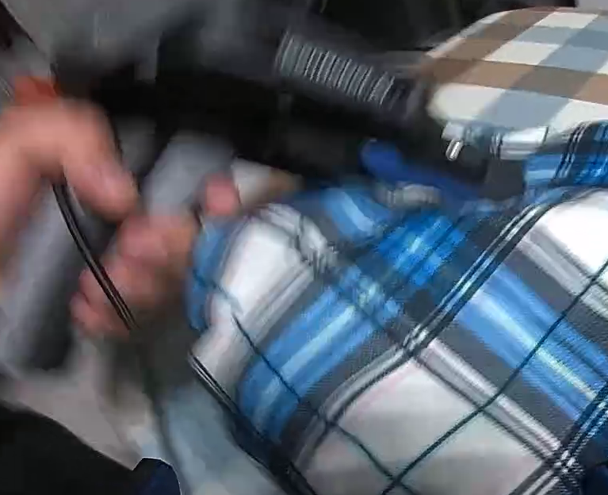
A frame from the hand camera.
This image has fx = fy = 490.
[request] How far apart are the point at <143, 228> and the point at <104, 124> in real space, point to point?
[reply] 3.5 cm.
[request] How far apart are the point at <91, 201> and the point at <481, 5> in real space, point to point?
[reply] 176.3 cm.
[request] How far apart are the point at <571, 74> and the point at <430, 17> in real space, point to point?
[reply] 154.7 cm.
[request] which one is more distant the point at <481, 5> or the point at <91, 201>
[reply] The point at <481, 5>.
